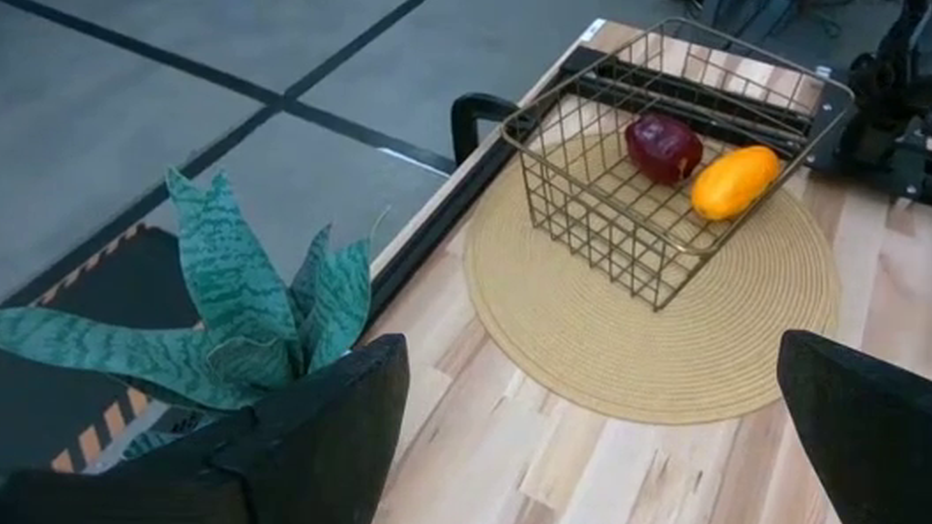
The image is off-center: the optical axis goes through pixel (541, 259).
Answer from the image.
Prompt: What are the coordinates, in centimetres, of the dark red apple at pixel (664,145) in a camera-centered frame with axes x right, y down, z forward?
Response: [12.9, -12.0, 60.1]

